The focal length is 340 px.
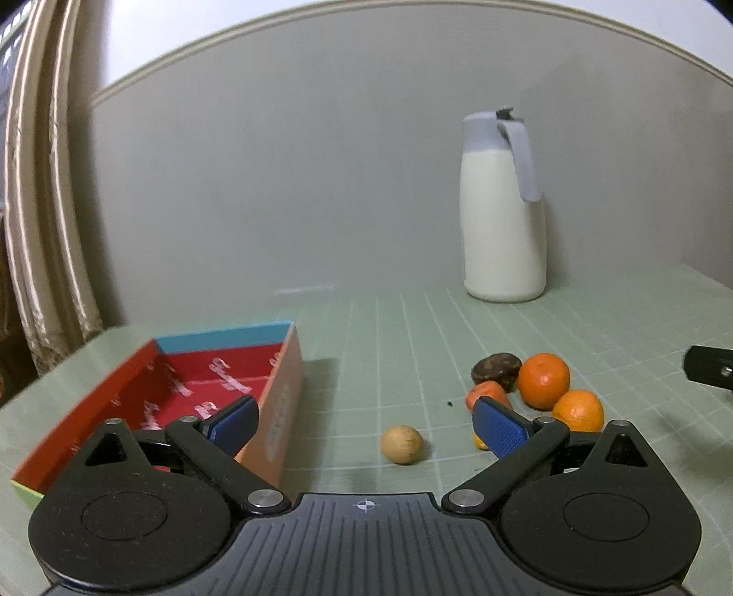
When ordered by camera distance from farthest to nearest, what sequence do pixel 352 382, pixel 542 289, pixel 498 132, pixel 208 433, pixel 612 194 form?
pixel 612 194 > pixel 542 289 > pixel 498 132 > pixel 352 382 > pixel 208 433

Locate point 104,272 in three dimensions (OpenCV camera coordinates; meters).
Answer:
(-0.605, -0.104, 0.616)

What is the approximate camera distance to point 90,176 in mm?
542

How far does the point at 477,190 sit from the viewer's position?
42.1cm

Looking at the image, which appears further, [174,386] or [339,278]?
[339,278]

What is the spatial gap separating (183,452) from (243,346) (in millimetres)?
265

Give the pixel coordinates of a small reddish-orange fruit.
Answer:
(488, 393)

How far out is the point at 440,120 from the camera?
0.50 meters

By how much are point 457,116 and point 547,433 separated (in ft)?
1.83

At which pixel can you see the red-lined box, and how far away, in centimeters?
[183, 381], 33.8 centimeters

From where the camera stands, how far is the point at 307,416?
27.4 centimetres

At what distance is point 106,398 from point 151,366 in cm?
7.9

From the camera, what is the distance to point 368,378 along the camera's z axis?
1.062ft

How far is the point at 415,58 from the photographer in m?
0.46

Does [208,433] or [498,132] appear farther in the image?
[498,132]

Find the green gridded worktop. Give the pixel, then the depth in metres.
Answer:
(390, 330), 0.424 metres

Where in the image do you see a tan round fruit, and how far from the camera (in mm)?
[402,444], 201 mm

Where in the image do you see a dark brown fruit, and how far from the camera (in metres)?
[496,368], 0.260 metres

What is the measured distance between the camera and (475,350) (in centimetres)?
34.7

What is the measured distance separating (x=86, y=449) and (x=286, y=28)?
68.2 centimetres

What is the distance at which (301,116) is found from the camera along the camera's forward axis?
506 millimetres

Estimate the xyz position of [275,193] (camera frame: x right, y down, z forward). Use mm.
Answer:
(-159, -213, 553)
